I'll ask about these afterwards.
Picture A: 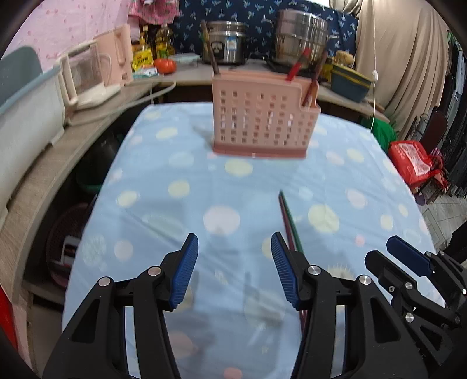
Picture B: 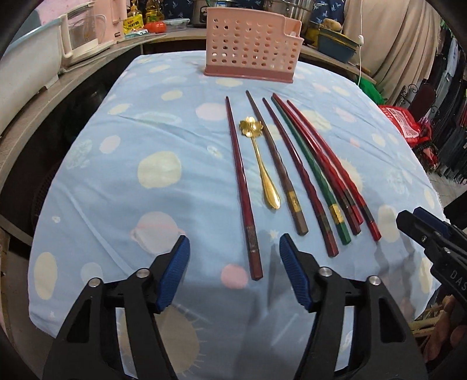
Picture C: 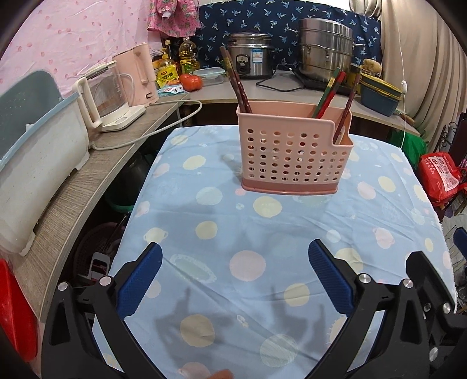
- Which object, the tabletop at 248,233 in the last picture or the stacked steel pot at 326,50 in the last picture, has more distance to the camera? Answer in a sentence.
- Given the tabletop at 248,233 in the last picture and the stacked steel pot at 326,50 in the last picture, the farther one from the lens is the stacked steel pot.
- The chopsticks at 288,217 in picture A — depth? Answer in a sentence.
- The distance between the lens and the chopsticks at 288,217 in picture A is 24.5 cm.
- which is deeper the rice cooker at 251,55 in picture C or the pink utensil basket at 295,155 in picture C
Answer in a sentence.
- Comparing how far the rice cooker at 251,55 in picture C and the pink utensil basket at 295,155 in picture C are from the camera, the farther is the rice cooker.
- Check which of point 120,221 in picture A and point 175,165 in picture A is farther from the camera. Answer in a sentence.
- Between point 175,165 in picture A and point 120,221 in picture A, the one that lies farther from the camera is point 175,165 in picture A.
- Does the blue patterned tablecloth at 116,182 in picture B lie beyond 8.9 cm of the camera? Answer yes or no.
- Yes
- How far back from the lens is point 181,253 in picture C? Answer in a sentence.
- The estimated depth of point 181,253 in picture C from the camera is 24.9 cm.
